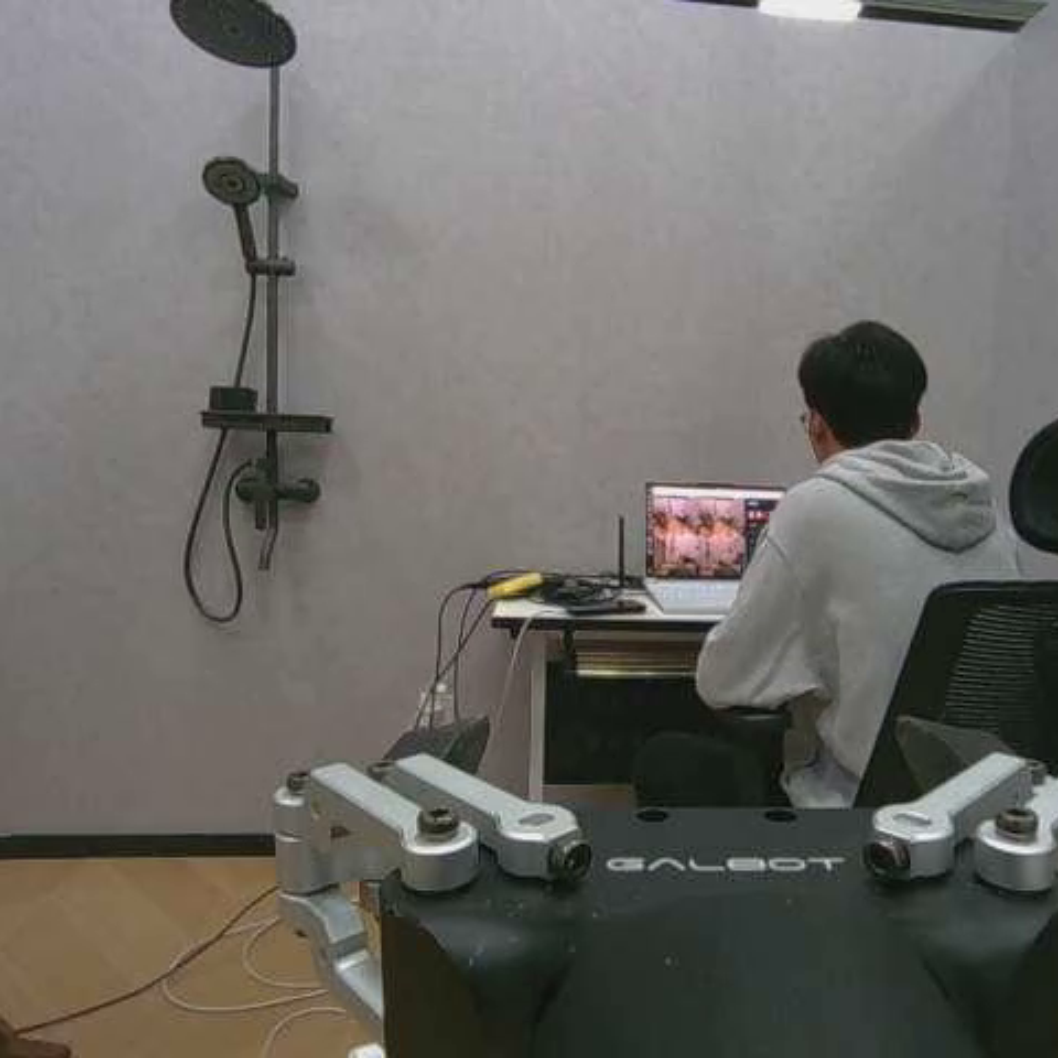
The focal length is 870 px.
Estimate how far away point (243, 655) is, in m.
2.125
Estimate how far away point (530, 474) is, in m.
2.149
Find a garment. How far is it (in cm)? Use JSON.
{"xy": [895, 519], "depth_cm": 117.2}
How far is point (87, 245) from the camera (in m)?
2.003
